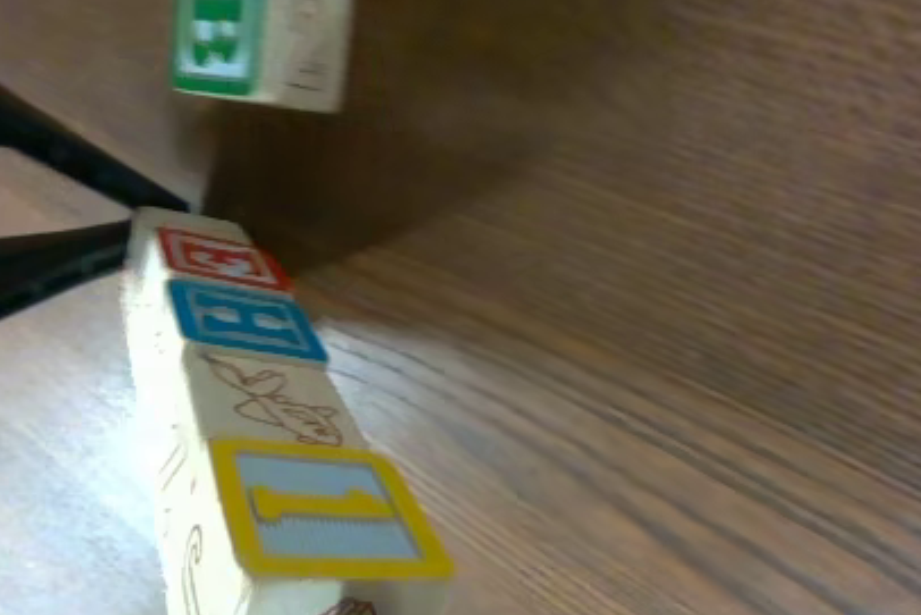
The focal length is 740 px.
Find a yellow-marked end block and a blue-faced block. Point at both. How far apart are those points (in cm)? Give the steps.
Yellow-marked end block: at (323, 511), depth: about 10.5 cm
Blue-faced block: at (232, 318), depth: about 15.5 cm
Offset across the image: about 3.9 cm
Depth offset = 15.5 - 10.5 = 5.0 cm
Straight-line distance = sqrt(offset across the image^2 + depth offset^2) = sqrt(3.9^2 + 5.0^2) = 6.3 cm
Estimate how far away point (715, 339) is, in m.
0.148
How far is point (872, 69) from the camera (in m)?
0.125
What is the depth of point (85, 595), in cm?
30.9
